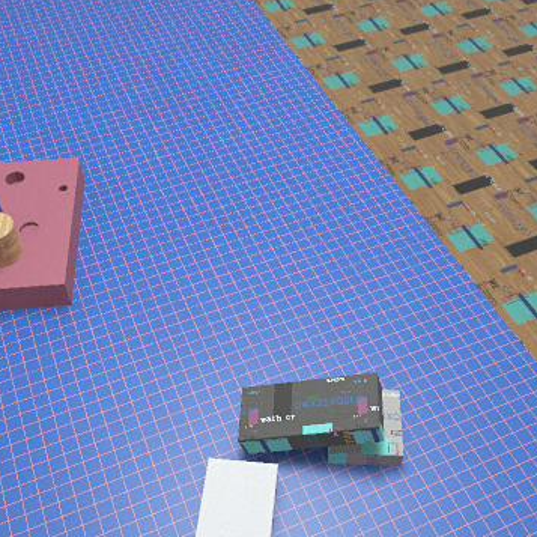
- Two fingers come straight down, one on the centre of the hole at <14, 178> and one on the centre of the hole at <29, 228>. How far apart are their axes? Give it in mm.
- 75 mm
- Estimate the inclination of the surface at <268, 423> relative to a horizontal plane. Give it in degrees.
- 16°
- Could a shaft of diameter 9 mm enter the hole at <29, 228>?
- yes
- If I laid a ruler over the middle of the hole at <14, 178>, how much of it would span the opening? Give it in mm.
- 19 mm
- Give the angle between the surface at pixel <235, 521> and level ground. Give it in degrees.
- 0°
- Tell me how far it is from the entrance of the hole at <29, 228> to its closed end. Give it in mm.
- 4 mm
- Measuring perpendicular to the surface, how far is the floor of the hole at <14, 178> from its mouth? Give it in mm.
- 13 mm
